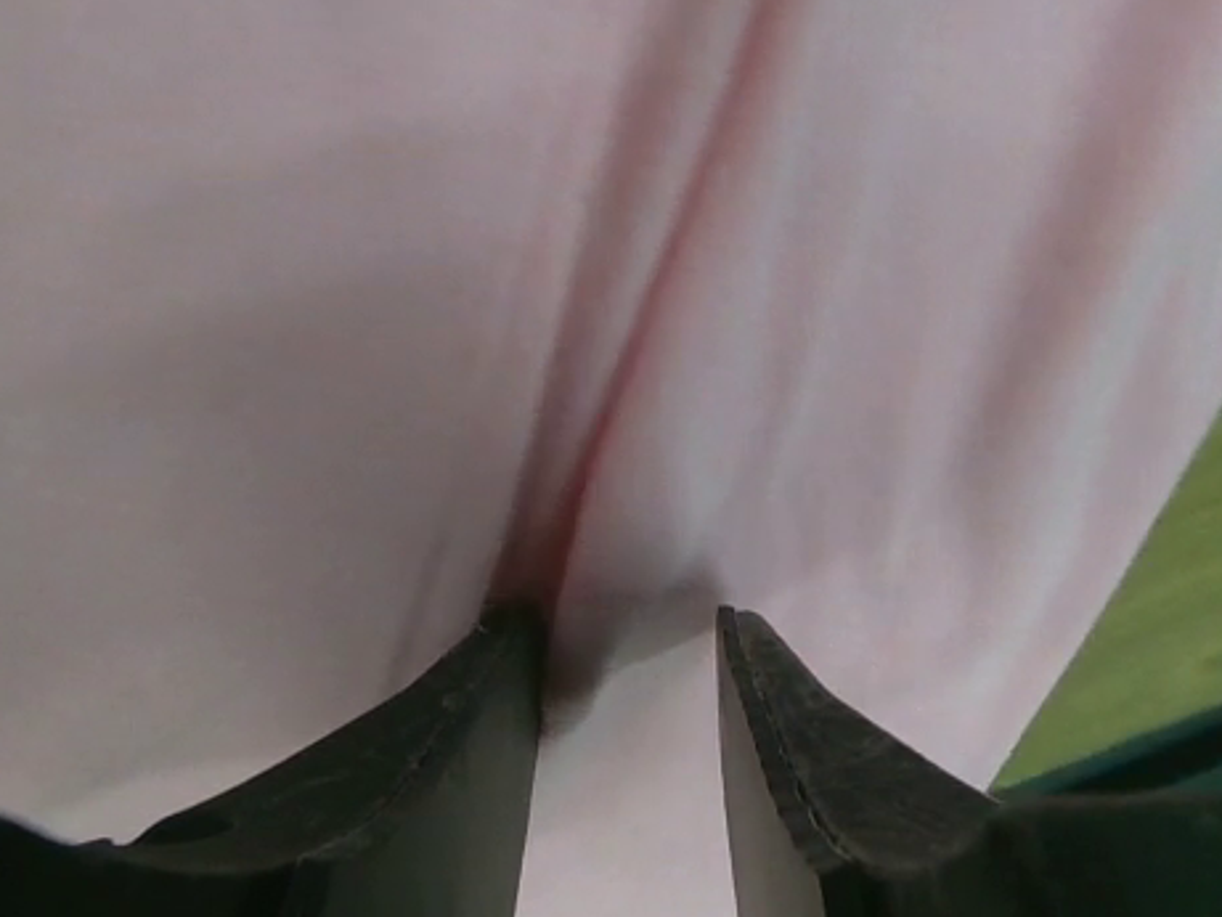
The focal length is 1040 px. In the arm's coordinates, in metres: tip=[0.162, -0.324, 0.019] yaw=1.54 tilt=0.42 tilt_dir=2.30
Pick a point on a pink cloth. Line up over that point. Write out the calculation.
Pink cloth: pixel (327, 247)
Where the gripper would land: (624, 620)
Gap right in the image ≈ -0.031 m
Gap up in the image ≈ 0.060 m
Image right, in the arm's axes = (cos(yaw), sin(yaw)) = (cos(1.54), sin(1.54)) = (0.031, 1.000)
Image up, in the arm's axes = (-sin(yaw), cos(yaw)) = (-1.000, 0.031)
Move = gap right × image right + gap up × image up = -0.031 × (0.031, 1.000) + 0.060 × (-1.000, 0.031) = (-0.061, -0.029) m
Goal = tip + move = (0.162, -0.324) + (-0.061, -0.029) = (0.101, -0.353) m
Length of the move = √((-0.061)² + (-0.029)²) = 0.068 m
Already lined up (within 0.02 m)? 0.068 ≥ 0.02, so no
